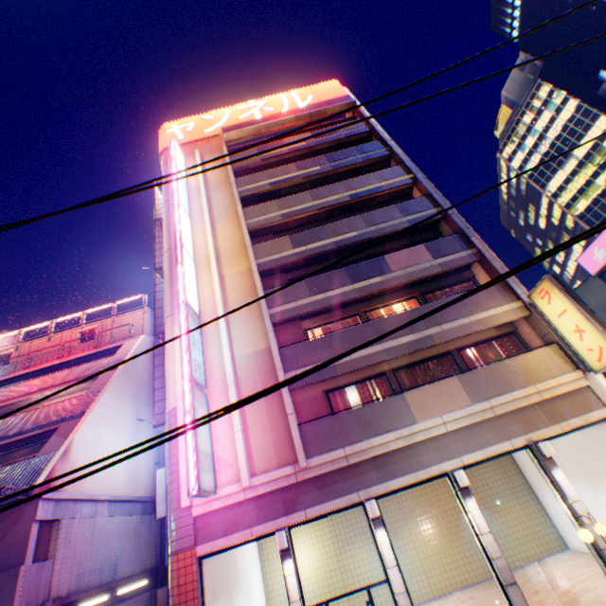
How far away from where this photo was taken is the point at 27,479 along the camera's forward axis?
34.6 feet

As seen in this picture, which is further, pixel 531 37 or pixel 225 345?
pixel 531 37

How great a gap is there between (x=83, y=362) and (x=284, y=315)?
648 inches

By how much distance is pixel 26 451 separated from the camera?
13820mm

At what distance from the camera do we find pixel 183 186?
18.3 metres

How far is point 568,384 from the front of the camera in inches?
415

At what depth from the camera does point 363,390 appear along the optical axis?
12.9 meters

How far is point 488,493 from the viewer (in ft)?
50.0

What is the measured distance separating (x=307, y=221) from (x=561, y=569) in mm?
19295

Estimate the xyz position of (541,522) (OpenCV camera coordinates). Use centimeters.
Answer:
(1132, 1042, 1440)

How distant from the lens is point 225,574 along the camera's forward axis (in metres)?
10.8

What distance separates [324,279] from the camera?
14.2 meters

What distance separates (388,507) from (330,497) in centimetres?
791

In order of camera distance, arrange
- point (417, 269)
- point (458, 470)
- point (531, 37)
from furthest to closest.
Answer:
point (531, 37)
point (417, 269)
point (458, 470)

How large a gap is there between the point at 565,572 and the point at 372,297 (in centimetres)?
1284

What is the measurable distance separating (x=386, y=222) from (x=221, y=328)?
9903 mm

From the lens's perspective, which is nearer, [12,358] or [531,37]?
[12,358]

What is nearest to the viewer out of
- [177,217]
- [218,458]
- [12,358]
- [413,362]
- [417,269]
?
[218,458]

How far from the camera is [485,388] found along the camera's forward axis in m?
10.7

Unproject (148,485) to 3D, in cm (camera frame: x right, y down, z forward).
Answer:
(-802, 944, 1569)

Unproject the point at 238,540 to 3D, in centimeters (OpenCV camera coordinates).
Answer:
(-200, 730, 932)

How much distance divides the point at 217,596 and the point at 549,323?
14.8 metres

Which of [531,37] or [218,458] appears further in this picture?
[531,37]
